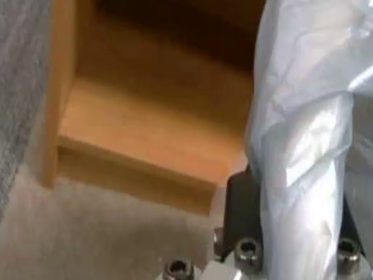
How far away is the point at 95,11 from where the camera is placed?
504 millimetres

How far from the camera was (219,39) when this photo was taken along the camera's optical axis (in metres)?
0.588

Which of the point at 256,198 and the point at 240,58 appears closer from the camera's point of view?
the point at 256,198

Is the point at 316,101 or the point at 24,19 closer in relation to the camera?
the point at 316,101

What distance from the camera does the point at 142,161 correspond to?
40.4 centimetres

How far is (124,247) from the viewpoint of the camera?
420mm

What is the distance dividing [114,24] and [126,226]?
213 mm

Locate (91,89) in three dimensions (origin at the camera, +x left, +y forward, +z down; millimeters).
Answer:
(107, 434, -44)

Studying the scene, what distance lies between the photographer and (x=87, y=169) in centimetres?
42.8

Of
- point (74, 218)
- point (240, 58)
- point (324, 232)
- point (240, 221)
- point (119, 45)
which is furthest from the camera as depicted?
point (240, 58)

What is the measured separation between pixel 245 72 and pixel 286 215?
0.491m

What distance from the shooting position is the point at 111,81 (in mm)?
453

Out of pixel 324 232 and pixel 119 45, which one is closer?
pixel 324 232

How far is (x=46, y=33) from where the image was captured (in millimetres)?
566

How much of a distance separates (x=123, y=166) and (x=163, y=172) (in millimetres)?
47

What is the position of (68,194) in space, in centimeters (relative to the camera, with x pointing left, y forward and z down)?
(13.3, 43.2, 4.7)

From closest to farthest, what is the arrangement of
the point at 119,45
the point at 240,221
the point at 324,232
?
1. the point at 324,232
2. the point at 240,221
3. the point at 119,45

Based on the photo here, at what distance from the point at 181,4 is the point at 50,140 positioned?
11.88 inches

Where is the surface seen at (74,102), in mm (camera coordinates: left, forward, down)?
(121, 414, -31)

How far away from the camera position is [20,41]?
539 millimetres

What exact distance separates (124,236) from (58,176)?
0.093 m

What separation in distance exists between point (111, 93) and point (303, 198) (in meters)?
0.372

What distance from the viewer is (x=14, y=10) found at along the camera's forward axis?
569 millimetres
